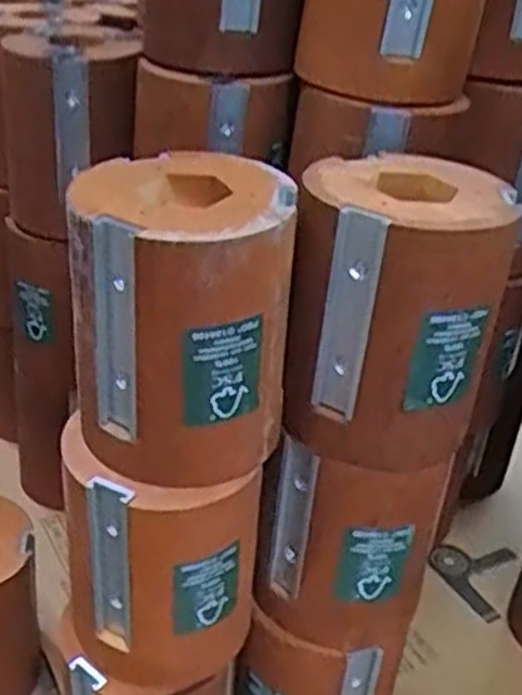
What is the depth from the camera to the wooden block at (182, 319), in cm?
32.7
